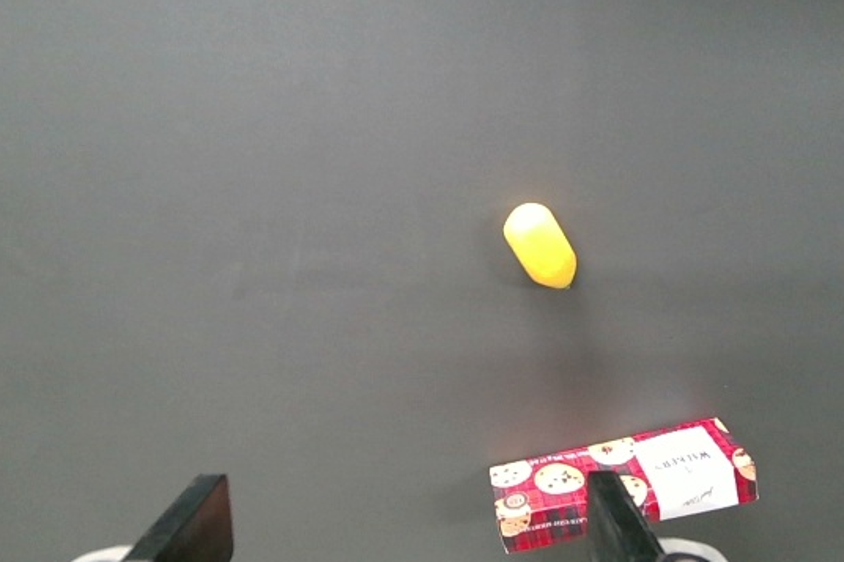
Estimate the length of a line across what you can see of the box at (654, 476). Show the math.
Physical size ≈ 25.3 cm
Edge pixels: (497, 510), (748, 456)
Size in the image = √((748 - 497)² + (510 - 456)²) = 257 px
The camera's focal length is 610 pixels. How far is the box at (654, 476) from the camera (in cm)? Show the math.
Distance from the camera = focal length × physical size / size in the image = 610 × 25.3 / 257 = 60.1 cm
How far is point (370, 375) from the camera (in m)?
0.608
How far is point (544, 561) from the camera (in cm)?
66.3
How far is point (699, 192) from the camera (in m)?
0.570
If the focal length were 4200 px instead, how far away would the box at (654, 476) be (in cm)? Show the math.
Distance from the camera = focal length × physical size / size in the image = 4200 × 25.3 / 257 = 413.5 cm
